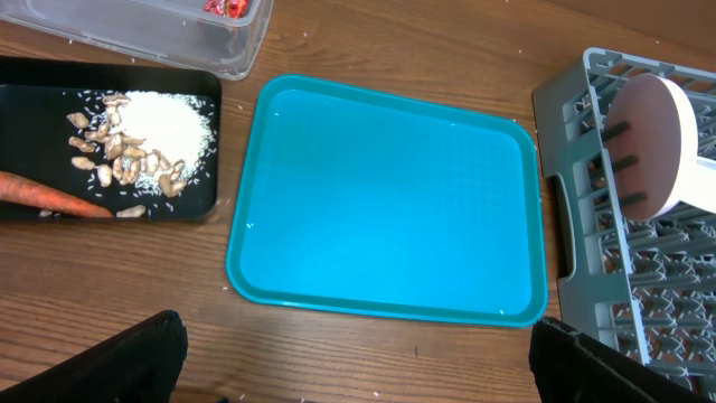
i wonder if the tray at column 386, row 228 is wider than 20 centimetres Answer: yep
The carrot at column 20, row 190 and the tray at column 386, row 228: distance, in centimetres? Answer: 39.9 centimetres
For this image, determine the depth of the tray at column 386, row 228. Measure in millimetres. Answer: 474 millimetres
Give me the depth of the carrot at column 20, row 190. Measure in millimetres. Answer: 368 millimetres
